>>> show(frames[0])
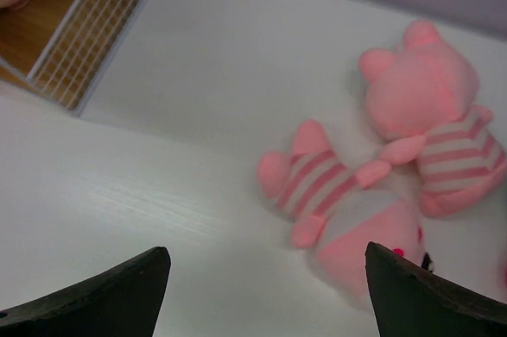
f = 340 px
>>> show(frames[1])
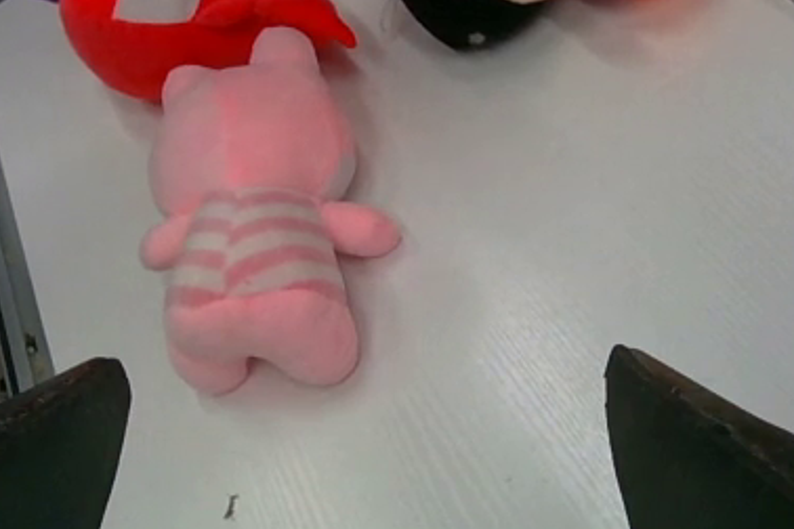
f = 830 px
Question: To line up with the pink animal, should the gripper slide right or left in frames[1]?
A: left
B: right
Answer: A

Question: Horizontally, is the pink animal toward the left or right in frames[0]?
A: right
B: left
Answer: A

